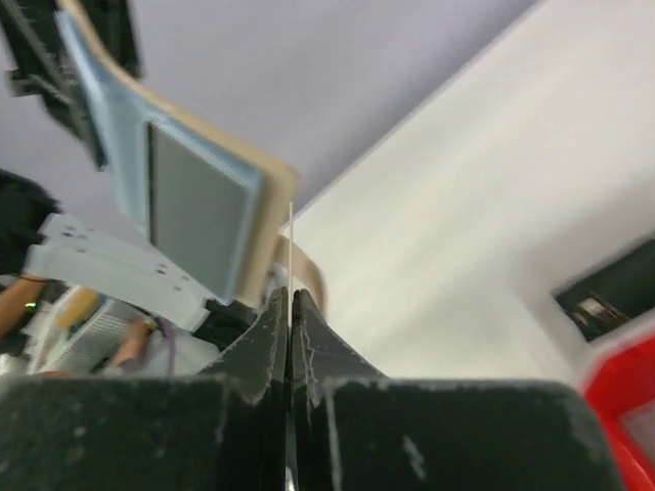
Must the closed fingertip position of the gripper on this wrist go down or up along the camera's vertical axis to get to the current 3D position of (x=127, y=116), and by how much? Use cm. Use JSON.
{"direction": "up", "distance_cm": 7.2}

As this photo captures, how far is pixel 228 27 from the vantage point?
2.175 ft

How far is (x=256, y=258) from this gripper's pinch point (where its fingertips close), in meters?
0.05

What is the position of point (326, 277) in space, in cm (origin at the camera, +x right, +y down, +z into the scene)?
(-0.2, 4.7, 65.1)

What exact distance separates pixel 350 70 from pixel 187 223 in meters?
0.62

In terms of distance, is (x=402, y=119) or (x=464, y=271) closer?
(x=464, y=271)

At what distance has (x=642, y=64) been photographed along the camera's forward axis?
0.52 metres

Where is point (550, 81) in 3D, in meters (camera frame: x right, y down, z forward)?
(0.291, -0.216, 0.602)

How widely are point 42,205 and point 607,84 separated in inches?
25.51

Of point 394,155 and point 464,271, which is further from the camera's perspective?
point 394,155

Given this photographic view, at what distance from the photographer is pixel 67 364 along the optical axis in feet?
3.08

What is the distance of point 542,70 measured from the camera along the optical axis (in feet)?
2.05

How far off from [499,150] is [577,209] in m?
0.15

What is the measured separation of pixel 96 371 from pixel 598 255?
973 millimetres

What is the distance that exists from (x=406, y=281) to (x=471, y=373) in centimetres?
14.9

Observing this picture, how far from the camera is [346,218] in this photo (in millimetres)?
712

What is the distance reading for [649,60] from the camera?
52.1 centimetres

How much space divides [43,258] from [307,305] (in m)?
0.41

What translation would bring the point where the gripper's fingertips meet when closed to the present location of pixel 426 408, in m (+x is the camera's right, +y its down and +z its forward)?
(0.020, -0.005, -0.116)

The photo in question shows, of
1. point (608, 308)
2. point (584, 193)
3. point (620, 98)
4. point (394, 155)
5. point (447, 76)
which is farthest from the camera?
point (447, 76)

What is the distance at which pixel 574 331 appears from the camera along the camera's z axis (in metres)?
0.39

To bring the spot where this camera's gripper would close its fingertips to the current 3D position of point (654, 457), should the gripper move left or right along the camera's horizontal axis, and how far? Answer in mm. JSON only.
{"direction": "right", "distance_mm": 226}

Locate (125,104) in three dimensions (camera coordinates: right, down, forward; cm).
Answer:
(-8.4, -5.9, 17.9)

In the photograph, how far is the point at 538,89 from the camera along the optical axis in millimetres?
606

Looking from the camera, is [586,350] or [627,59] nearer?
[586,350]

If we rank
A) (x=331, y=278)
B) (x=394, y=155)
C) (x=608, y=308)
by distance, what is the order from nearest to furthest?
(x=608, y=308) → (x=331, y=278) → (x=394, y=155)

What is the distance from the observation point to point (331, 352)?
0.09m
